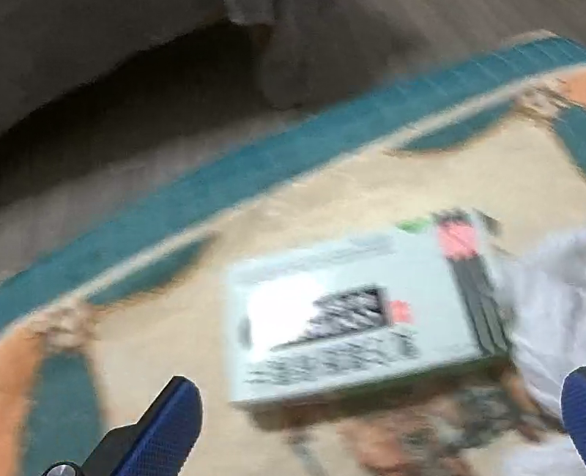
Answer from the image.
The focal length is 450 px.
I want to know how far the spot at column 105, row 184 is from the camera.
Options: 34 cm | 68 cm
68 cm
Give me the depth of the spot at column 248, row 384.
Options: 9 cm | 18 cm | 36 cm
18 cm
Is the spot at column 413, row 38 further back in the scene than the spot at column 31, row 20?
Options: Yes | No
Yes
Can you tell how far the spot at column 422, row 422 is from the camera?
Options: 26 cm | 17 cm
17 cm
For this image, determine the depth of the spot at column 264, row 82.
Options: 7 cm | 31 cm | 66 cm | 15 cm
66 cm
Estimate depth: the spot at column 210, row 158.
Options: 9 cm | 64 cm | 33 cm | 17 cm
64 cm
